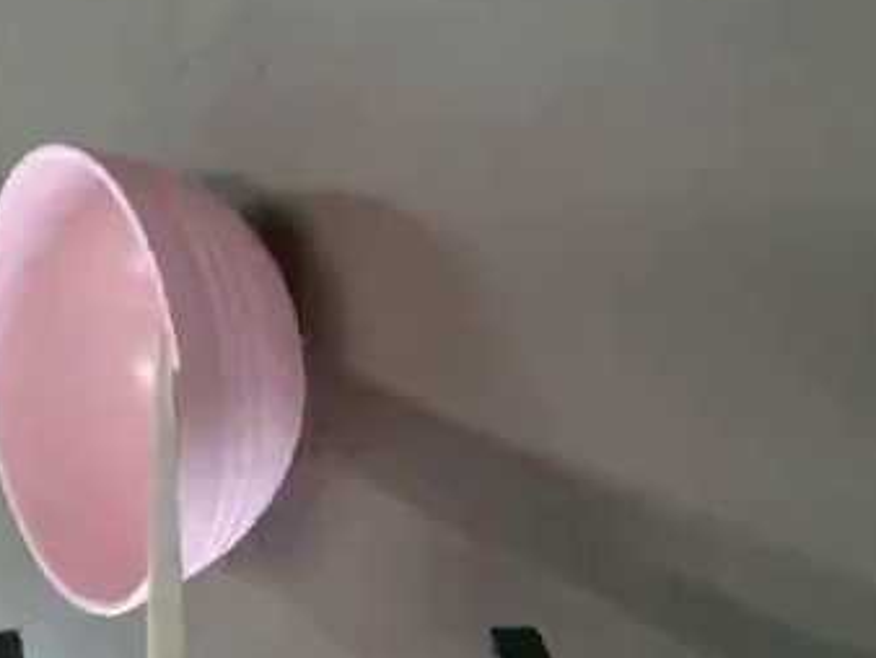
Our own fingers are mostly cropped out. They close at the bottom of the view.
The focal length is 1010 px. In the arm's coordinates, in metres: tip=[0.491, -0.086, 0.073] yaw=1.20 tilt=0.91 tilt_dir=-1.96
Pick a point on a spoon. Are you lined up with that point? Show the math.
Spoon: pixel (164, 563)
Going straight down, the gripper lands at: (579, 538)
Gap right in the picture: about 0.007 m, after correcting for the viewing angle (in raw pixels, the point is left of the landing spot)
Gap up in the picture: about 0.021 m, after correcting for the viewing angle (in raw pixels, the point is below the landing spot)
Picture right, in the arm's axes = (cos(yaw), sin(yaw)) = (cos(1.20), sin(1.20)) = (0.362, 0.932)
Picture up, in the arm's axes = (-sin(yaw), cos(yaw)) = (-0.932, 0.362)
Move = gap right * picture right + gap up * picture up = 0.007 * (0.362, 0.932) + 0.021 * (-0.932, 0.362) = (-0.017, 0.014) m
New position = tip + move = (0.491, -0.086) + (-0.017, 0.014) = (0.474, -0.072) m
Length of the move = sqrt((-0.017)^2 + 0.014^2) = 0.022 m
Lined up (within 0.02 m)? 0.022 >= 0.02, so no
